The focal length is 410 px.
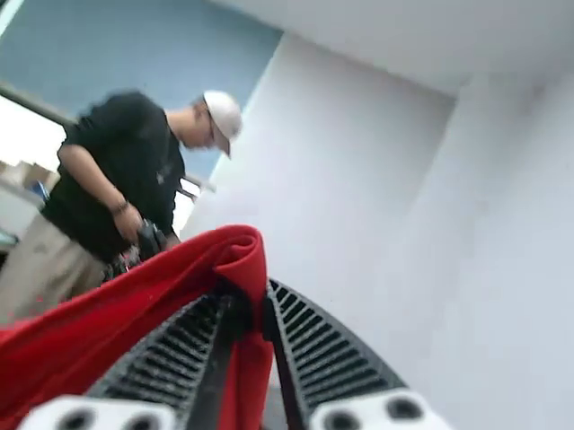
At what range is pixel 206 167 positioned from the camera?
2115 mm

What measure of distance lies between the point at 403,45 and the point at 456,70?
30.4 centimetres

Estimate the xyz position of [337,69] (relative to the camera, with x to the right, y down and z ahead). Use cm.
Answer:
(28.7, -83.1, 232.6)

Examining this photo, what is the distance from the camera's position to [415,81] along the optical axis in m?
2.314

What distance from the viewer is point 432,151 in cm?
224.5

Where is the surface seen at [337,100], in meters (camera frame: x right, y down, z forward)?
(0.282, -0.640, 2.284)

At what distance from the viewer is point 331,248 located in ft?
6.921

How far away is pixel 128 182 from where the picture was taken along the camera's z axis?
1099 millimetres

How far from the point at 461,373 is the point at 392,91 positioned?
59.47 inches

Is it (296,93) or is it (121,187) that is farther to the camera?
(296,93)

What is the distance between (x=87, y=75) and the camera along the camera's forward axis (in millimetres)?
2225

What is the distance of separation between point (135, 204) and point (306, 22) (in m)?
1.616

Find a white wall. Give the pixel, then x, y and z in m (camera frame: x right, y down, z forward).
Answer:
(386, 179), at (0.537, -0.189, 2.202)

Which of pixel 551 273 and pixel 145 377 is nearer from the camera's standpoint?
pixel 145 377

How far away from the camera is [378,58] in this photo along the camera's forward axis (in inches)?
89.69

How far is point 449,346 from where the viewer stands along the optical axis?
5.445ft

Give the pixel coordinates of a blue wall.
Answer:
[117, 45]

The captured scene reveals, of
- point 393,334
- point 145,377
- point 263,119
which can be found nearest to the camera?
point 145,377

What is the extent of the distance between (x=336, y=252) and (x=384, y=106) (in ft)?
2.878
